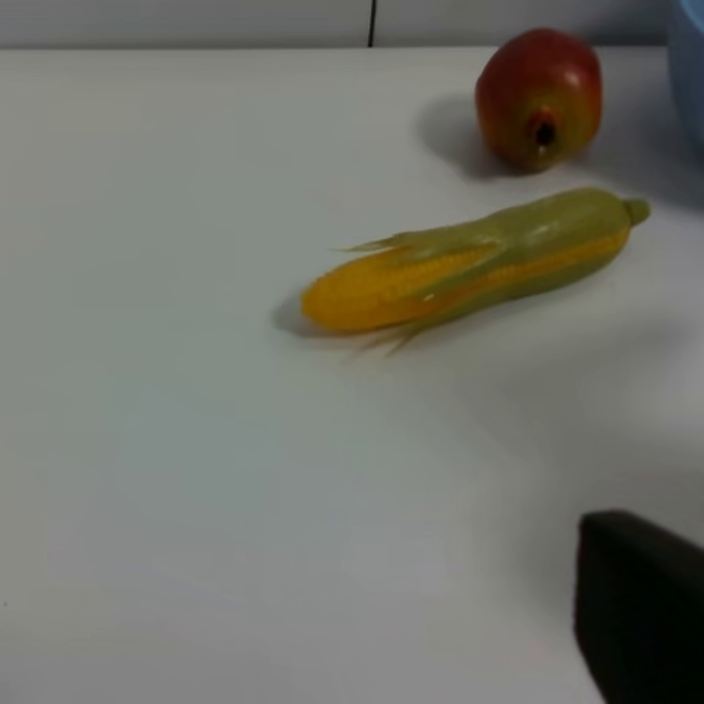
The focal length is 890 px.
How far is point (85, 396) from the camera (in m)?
0.42
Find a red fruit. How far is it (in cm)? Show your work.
Position in the image: (539, 87)
Endpoints: (538, 30), (538, 170)
Apparent span = 170 - 30 = 140 px
True span: about 7.4 cm
Distance from the camera = focal length * true span / apparent span = 890 * 7.4 / 140 = 47.0 cm
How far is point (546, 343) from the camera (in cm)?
43.3
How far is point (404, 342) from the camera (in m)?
0.43
